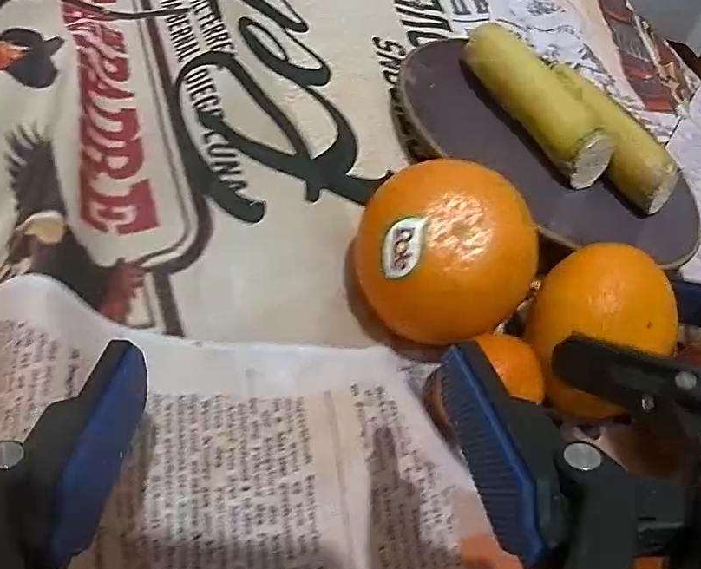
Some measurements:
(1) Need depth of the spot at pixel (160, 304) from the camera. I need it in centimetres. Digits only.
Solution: 18.1
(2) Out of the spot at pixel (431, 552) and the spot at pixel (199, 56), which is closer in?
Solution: spot at pixel (431, 552)
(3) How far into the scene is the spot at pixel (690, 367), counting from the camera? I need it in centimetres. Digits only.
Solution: 13.2
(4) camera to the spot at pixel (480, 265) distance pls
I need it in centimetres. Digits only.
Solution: 17.0
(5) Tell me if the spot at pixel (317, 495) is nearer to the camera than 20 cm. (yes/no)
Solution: yes
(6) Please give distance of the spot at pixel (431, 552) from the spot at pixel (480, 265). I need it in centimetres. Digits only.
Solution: 9.3
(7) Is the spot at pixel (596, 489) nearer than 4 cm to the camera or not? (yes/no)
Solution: no
